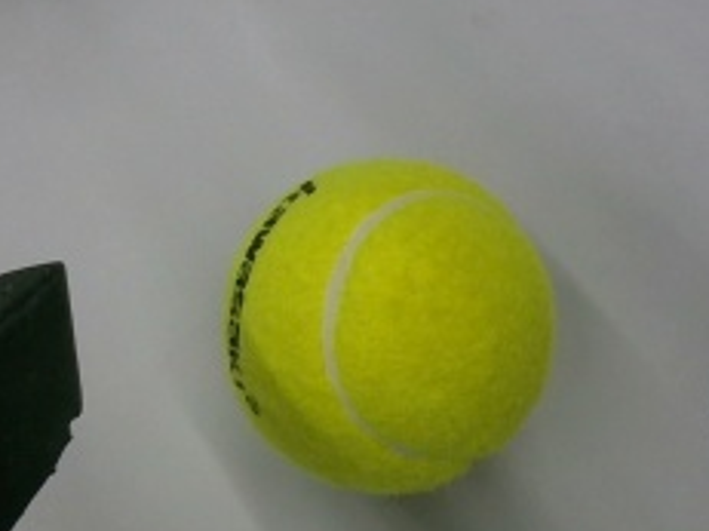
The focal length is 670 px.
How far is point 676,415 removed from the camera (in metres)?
0.161

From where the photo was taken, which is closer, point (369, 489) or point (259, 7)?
point (369, 489)

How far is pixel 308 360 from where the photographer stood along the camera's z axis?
111 millimetres

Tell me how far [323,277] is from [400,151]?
0.087 meters

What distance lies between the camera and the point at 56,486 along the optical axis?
0.164 meters

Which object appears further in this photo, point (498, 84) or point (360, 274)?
point (498, 84)

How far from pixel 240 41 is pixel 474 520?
15.0cm

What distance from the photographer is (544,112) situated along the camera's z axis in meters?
0.189

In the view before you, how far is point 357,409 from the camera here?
110 millimetres

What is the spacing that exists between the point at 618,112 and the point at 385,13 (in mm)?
75

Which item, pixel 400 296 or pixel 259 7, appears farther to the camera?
pixel 259 7

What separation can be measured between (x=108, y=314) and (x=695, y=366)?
15.0 cm

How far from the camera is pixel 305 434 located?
11.6cm

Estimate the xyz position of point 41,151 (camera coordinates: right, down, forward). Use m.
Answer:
(-0.093, -0.034, 0.195)

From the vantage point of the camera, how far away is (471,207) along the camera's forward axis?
12.0 centimetres

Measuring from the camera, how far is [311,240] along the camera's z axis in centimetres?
11.4

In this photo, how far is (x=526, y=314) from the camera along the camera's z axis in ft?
0.381

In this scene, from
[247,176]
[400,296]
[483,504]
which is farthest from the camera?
[247,176]

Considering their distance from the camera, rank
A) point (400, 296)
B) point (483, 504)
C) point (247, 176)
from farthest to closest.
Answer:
point (247, 176) → point (483, 504) → point (400, 296)

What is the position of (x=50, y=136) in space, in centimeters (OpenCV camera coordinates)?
(-9.1, -3.9, 19.7)

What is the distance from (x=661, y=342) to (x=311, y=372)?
10.0 cm

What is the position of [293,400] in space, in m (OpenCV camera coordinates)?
(-0.010, 0.023, 0.114)

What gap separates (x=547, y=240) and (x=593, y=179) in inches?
0.88
